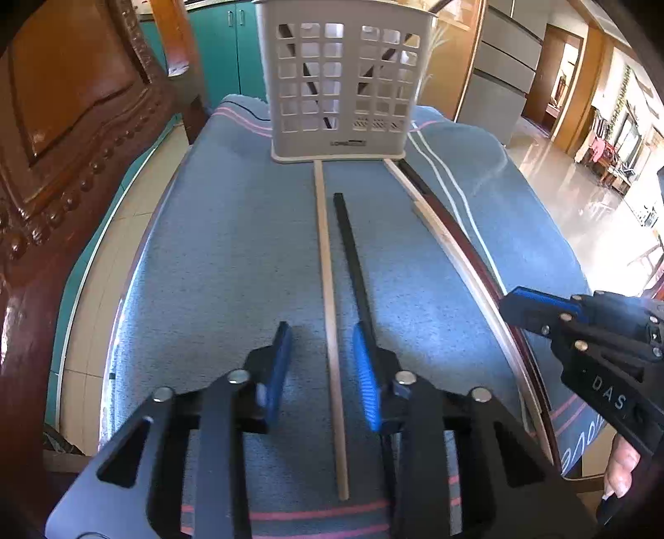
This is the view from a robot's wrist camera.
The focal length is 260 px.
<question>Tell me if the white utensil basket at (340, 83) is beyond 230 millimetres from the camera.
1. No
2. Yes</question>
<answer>1</answer>
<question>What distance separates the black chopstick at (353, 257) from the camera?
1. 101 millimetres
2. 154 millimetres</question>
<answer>2</answer>
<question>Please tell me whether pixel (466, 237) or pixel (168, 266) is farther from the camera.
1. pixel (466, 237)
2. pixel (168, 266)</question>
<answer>1</answer>
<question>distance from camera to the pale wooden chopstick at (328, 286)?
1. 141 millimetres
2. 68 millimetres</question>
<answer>1</answer>
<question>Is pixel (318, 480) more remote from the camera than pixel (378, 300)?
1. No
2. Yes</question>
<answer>1</answer>
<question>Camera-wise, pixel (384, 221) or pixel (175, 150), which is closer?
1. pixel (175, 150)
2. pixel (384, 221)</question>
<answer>2</answer>
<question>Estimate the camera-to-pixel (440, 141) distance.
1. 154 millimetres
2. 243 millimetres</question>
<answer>2</answer>
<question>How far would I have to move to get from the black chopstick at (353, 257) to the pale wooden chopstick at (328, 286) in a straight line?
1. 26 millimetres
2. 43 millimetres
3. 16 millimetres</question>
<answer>1</answer>
